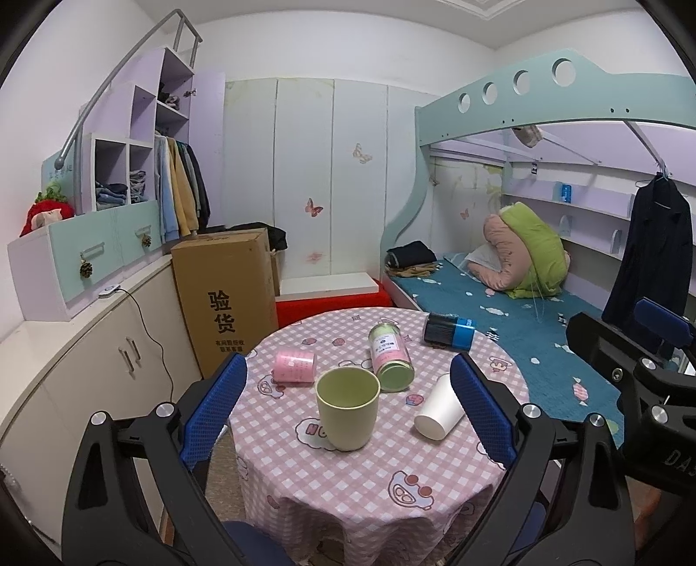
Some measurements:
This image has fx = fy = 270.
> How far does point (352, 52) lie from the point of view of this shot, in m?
1.457 m
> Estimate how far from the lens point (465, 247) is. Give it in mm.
2141 mm
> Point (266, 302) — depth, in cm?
122.4 cm
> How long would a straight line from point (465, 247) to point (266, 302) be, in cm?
171.3 cm
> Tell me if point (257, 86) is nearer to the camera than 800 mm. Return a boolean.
false
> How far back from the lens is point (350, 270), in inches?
79.4 in
